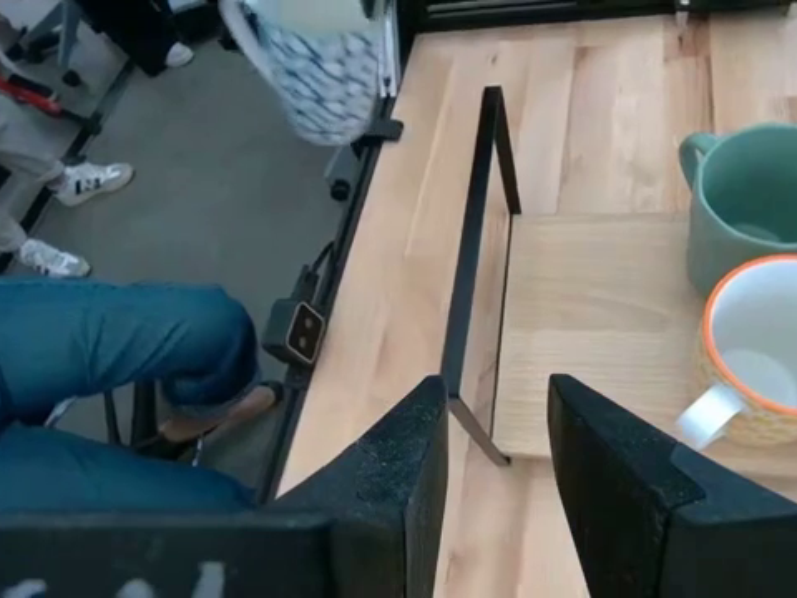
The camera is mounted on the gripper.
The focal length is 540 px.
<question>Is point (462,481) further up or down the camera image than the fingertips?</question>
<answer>down</answer>
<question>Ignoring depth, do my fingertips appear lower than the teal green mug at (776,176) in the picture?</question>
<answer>yes</answer>
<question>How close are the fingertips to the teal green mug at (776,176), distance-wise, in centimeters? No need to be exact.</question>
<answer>roughly 32 centimeters</answer>
